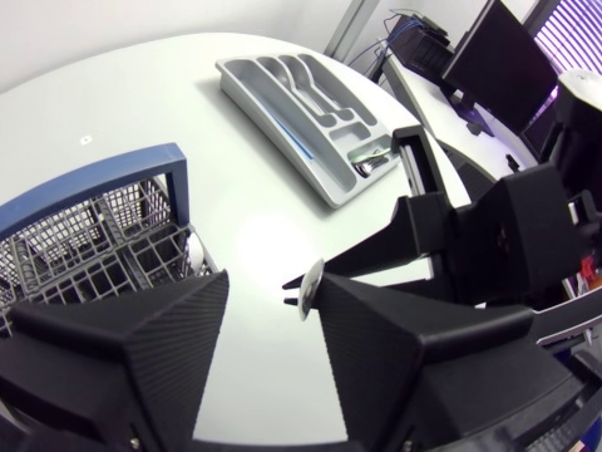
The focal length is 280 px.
- Camera-to-spot at (433, 216) range? Use centimetres. Digits only.
= 13.1
- So which is further, the spot at (364, 47) or the spot at (281, 176)?
= spot at (364, 47)
- Depth comparison between the spot at (447, 181) and the spot at (442, 205): which is farther?
= spot at (447, 181)
- What's the straight distance from the spot at (442, 205) over to the spot at (286, 119)? Use centimetres. Digits only.
= 44.8
- Depth reading at the spot at (286, 119)? Use centimetres. Digits only.
= 52.3
- what is distance of the spot at (489, 118) to the camera
Use centimetres. Digits only.
= 137.9
- How much distance lies between the spot at (281, 176) and the spot at (364, 47), point to point? Use centimetres. Digits only.
= 122.8
- Next, the distance between the spot at (433, 216) and the spot at (489, 118). Use centimetres. Digits only.
= 178.5
